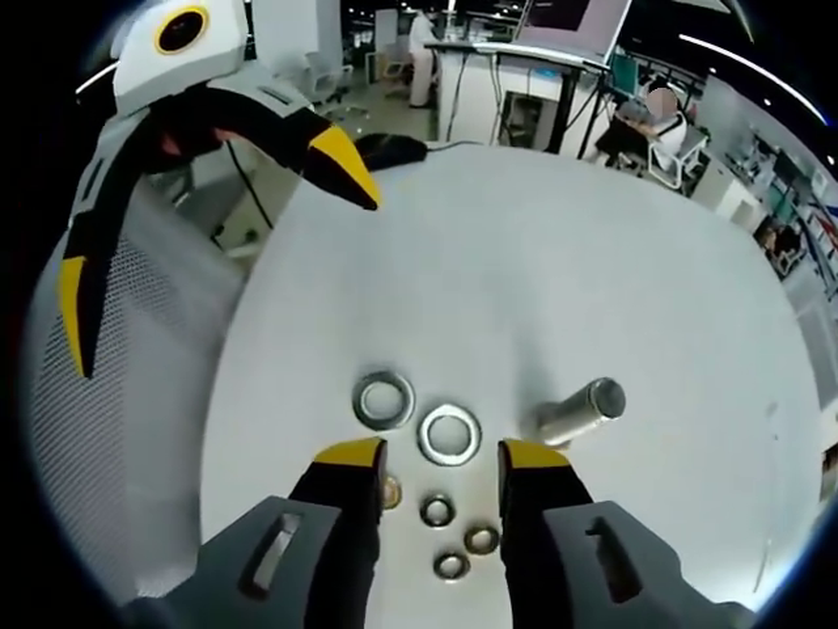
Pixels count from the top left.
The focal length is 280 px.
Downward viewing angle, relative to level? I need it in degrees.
About 57°
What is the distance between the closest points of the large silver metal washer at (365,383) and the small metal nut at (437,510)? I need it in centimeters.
About 4 centimeters
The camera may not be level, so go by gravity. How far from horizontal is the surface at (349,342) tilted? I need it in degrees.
About 0°
